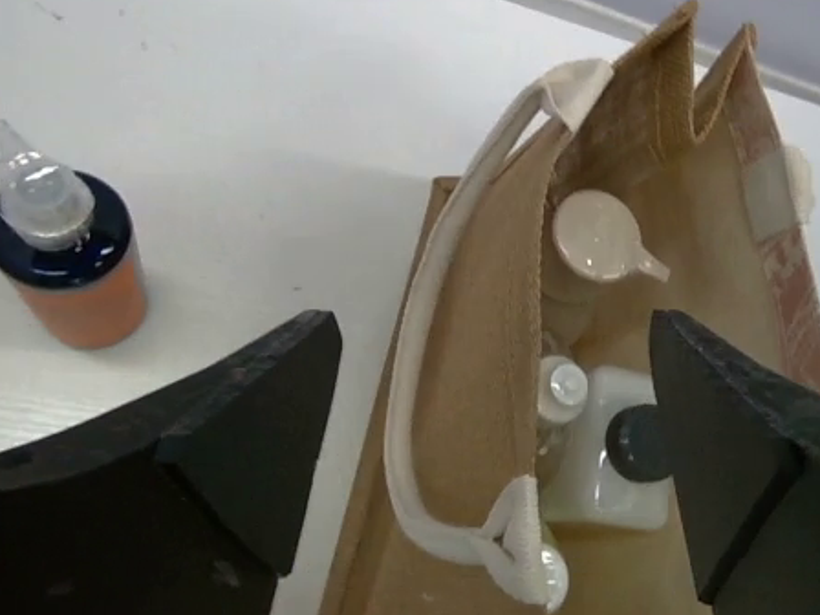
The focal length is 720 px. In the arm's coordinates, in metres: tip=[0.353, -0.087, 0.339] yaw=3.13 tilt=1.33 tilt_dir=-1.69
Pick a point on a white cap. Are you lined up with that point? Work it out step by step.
White cap: pixel (562, 385)
Going straight down, the gripper lands at: (296, 480)
Error right in the image ≈ 0.088 m
Error up in the image ≈ 0.026 m
Image right, in the arm's axes = (cos(yaw), sin(yaw)) = (cos(3.13), sin(3.13)) = (-1.000, 0.012)
Image up, in the arm's axes = (-sin(yaw), cos(yaw)) = (-0.012, -1.000)
Move = error right × image right + error up × image up = 0.088 × (-1.000, 0.012) + 0.026 × (-0.012, -1.000) = (-0.088, -0.025) m
Goal = tip + move = (0.353, -0.087) + (-0.088, -0.025) = (0.265, -0.112) m
Length of the move = √((-0.088)² + (-0.025)²) = 0.091 m
Lined up (within 0.02 m)? 0.091 ≥ 0.02, so no
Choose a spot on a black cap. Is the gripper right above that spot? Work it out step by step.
Black cap: pixel (636, 438)
Going straight down, the gripper lands at: (296, 480)
Error right in the image ≈ 0.129 m
Error up in the image ≈ 0.006 m
Image right, in the arm's axes = (cos(yaw), sin(yaw)) = (cos(3.13), sin(3.13)) = (-1.000, 0.012)
Image up, in the arm's axes = (-sin(yaw), cos(yaw)) = (-0.012, -1.000)
Move = error right × image right + error up × image up = 0.129 × (-1.000, 0.012) + 0.006 × (-0.012, -1.000) = (-0.129, -0.004) m
Goal = tip + move = (0.353, -0.087) + (-0.129, -0.004) = (0.224, -0.091) m
Length of the move = √((-0.129)² + (-0.004)²) = 0.129 m
Lined up (within 0.02 m)? 0.129 ≥ 0.02, so no
